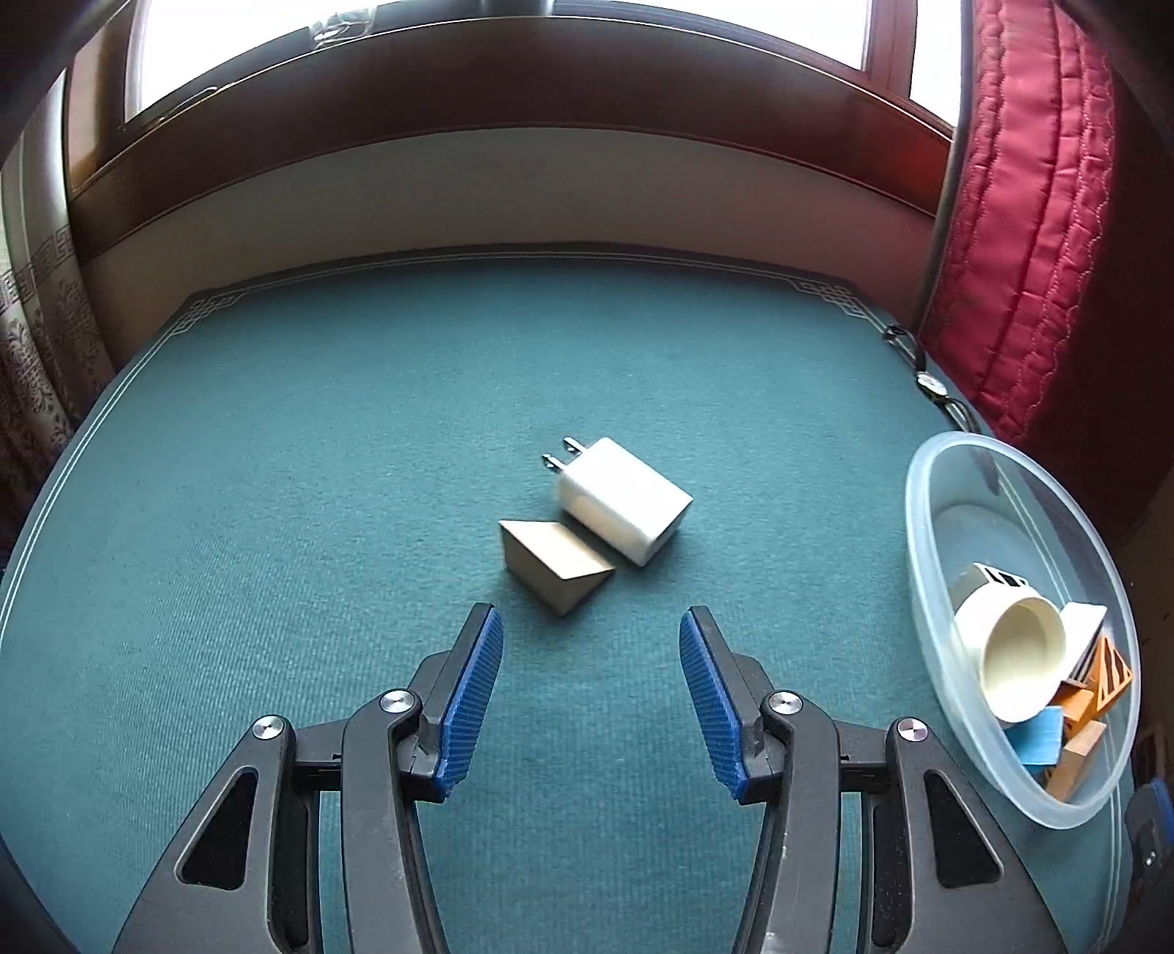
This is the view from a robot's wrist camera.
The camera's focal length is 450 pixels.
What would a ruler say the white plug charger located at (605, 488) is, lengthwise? 46mm
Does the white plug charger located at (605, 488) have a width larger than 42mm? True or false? False
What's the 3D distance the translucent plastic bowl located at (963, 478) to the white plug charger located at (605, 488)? 221mm
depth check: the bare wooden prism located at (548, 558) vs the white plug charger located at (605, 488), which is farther The white plug charger
